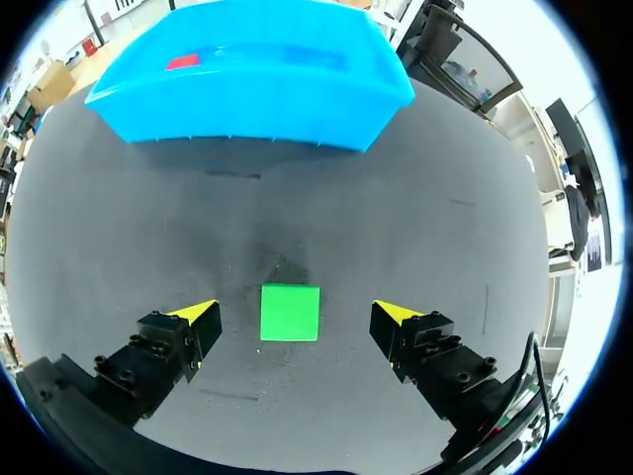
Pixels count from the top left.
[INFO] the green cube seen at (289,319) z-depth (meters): 0.094
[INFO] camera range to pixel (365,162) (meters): 0.150
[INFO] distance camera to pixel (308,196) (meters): 0.138
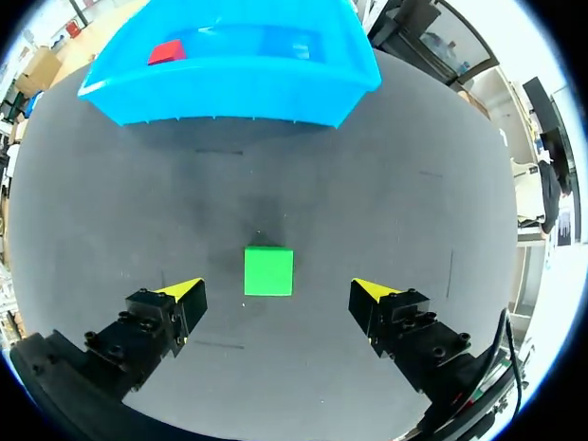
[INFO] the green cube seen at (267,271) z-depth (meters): 0.115
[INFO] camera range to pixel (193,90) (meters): 0.101
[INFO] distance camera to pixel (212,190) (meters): 0.139
